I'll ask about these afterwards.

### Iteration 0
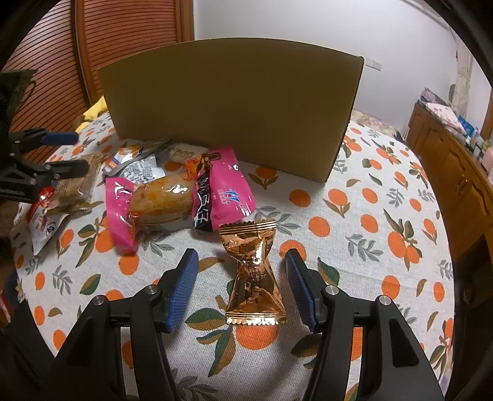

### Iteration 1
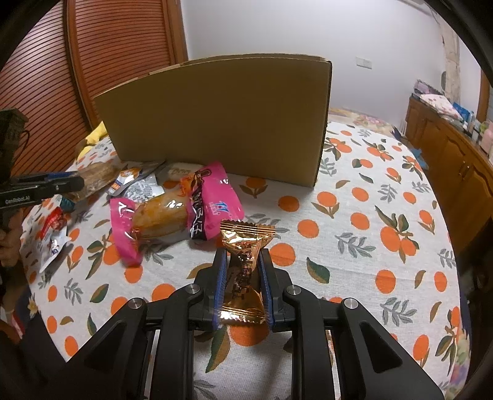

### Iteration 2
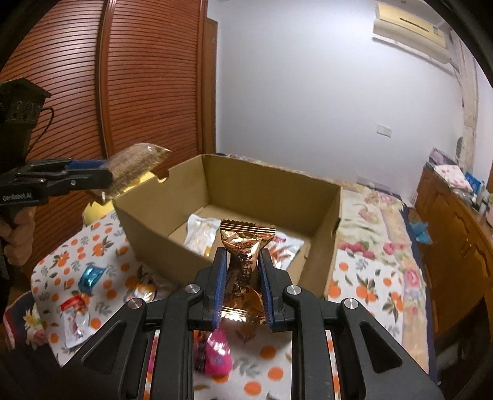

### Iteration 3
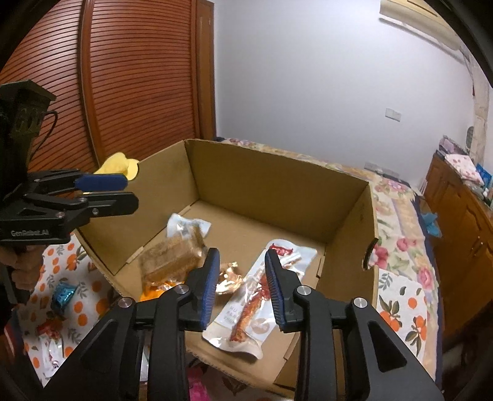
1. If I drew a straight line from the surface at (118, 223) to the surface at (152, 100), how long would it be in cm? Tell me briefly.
84 centimeters
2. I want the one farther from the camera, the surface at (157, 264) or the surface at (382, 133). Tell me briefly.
It would be the surface at (382, 133).
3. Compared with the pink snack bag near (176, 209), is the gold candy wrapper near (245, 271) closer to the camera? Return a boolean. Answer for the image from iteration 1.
True
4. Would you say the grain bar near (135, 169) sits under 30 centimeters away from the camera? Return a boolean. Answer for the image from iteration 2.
True
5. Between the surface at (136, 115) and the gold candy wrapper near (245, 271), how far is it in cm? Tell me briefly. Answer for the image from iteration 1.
21 centimeters
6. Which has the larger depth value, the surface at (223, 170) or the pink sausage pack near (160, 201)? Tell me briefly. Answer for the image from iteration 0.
the surface at (223, 170)
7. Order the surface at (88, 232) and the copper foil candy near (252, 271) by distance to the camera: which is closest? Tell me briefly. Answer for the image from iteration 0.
It's the copper foil candy near (252, 271).
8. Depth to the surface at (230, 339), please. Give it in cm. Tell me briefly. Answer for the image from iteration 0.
Somewhere near 9 centimeters.
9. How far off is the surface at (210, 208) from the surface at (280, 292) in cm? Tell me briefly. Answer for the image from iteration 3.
Estimated: 29 centimeters.
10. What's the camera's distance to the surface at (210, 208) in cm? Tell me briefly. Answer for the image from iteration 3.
35 centimeters.
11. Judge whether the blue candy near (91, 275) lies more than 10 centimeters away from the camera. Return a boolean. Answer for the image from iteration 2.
True
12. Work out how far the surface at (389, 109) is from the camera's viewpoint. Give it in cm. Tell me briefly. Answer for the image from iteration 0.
Maybe 137 centimeters.
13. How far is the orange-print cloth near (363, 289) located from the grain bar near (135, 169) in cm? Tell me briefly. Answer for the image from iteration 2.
About 37 centimeters, straight-line.
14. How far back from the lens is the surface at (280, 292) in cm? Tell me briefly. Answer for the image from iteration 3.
8 centimeters, roughly.
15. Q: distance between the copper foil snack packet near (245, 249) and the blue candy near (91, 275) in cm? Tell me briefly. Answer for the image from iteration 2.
I get 30 centimeters.
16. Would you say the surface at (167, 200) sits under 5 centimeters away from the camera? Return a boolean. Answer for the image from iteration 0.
False
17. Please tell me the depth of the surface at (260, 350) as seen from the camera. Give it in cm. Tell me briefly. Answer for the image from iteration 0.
Roughly 9 centimeters from the viewpoint.
